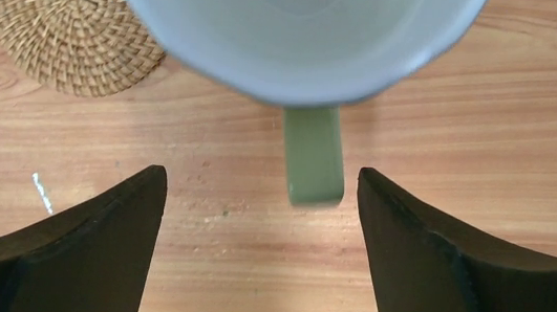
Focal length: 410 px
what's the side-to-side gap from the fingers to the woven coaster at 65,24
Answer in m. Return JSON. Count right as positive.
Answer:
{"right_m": -0.101}
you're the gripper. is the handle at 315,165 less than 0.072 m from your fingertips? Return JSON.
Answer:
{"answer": true}
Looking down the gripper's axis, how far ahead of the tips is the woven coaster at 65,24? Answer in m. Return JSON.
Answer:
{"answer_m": 0.089}
